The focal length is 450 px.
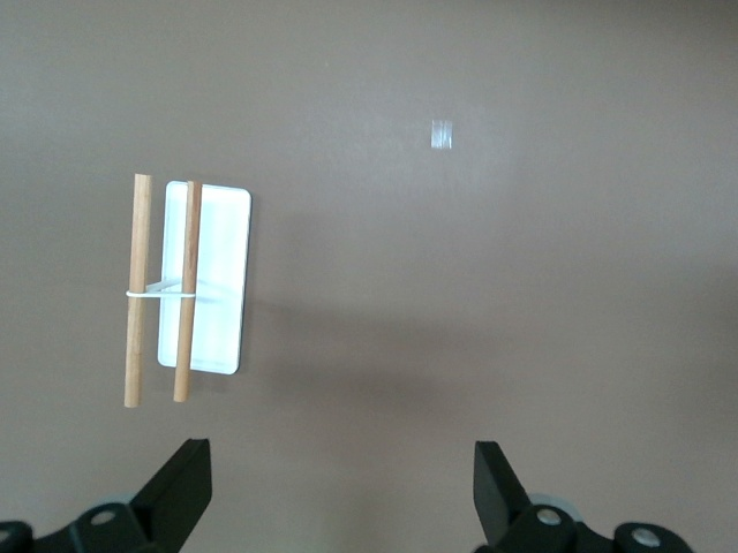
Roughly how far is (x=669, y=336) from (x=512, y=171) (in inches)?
11.58

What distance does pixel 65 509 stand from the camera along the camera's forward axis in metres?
0.630

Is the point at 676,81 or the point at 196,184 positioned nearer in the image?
the point at 196,184

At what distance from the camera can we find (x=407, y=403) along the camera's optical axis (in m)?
0.591

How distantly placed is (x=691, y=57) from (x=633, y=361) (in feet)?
1.223

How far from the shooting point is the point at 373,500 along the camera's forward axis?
2.009ft

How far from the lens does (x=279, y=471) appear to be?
61.1cm

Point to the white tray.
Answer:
(220, 252)

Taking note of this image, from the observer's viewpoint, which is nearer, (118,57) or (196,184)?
(196,184)

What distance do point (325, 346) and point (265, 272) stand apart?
12.3cm

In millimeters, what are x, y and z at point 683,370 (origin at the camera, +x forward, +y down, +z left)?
(572, 115, -402)

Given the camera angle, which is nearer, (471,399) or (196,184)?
(196,184)

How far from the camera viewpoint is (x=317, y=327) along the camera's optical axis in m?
0.581

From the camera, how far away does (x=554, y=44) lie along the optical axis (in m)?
0.525

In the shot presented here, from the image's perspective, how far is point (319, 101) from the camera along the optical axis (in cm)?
54.3

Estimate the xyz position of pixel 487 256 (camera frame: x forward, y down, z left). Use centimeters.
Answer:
(56.2, -3.2, -14.4)

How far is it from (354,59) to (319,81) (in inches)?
1.93

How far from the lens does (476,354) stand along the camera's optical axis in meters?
0.579
